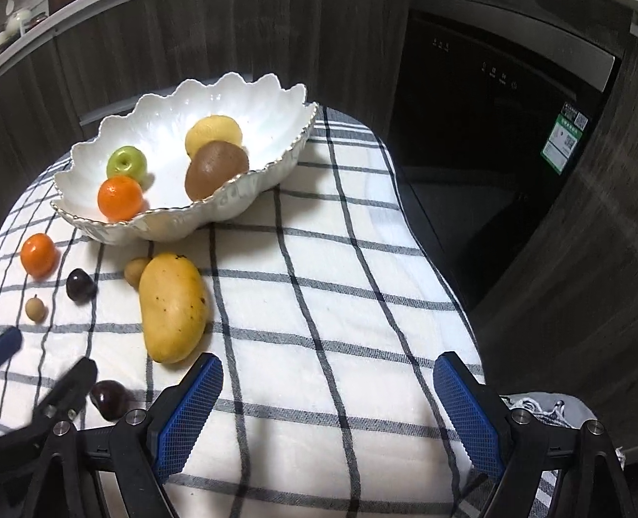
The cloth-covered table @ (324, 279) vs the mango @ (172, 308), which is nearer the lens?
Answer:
the mango
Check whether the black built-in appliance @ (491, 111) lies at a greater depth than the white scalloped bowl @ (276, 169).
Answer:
yes
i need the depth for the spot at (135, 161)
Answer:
25.3 centimeters
